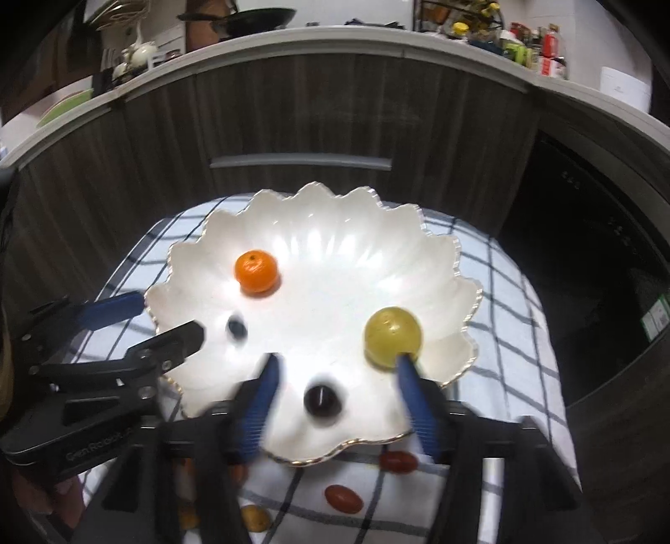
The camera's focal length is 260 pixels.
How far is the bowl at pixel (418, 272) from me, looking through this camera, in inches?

9.8 in.

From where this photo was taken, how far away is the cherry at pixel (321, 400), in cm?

14.4 cm.

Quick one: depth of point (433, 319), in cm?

21.4 cm.

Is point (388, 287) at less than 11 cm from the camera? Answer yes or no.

No.

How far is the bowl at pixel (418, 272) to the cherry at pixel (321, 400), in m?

0.161 m.

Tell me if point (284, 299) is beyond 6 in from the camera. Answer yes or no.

Yes.

